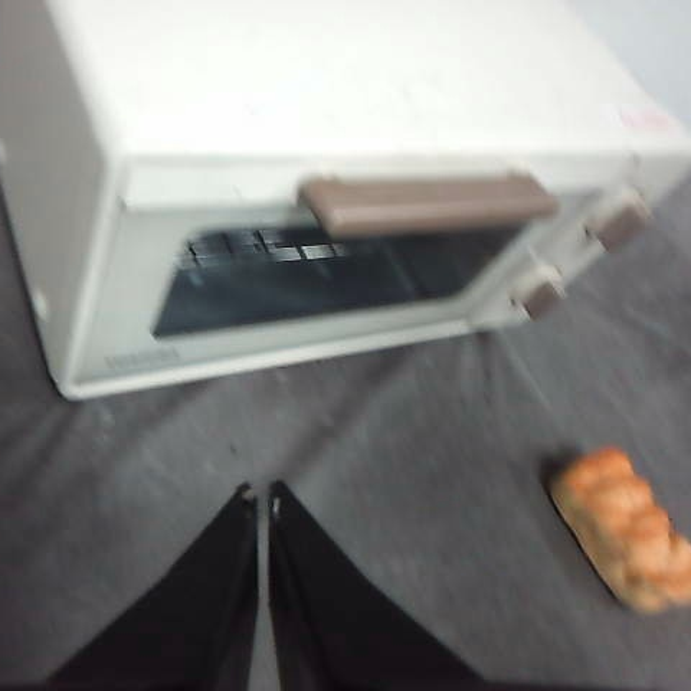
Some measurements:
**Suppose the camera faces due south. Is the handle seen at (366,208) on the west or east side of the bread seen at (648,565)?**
East.

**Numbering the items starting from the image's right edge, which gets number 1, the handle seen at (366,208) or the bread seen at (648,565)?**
The bread.

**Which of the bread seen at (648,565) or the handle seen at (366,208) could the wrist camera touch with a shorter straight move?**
The handle.

